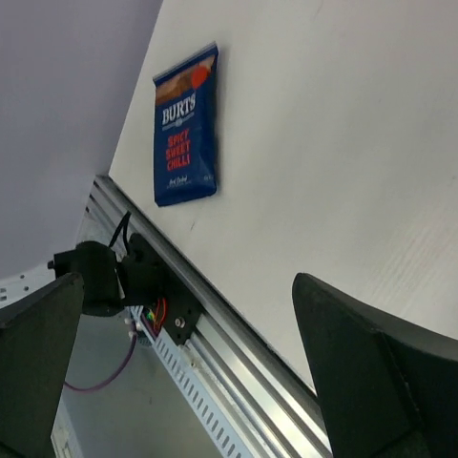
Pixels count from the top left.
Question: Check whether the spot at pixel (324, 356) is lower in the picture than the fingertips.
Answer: yes

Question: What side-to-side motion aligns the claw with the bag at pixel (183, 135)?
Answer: left 0.006 m

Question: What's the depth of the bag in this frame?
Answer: approximately 0.491 m

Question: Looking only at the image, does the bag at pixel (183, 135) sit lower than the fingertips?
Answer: no

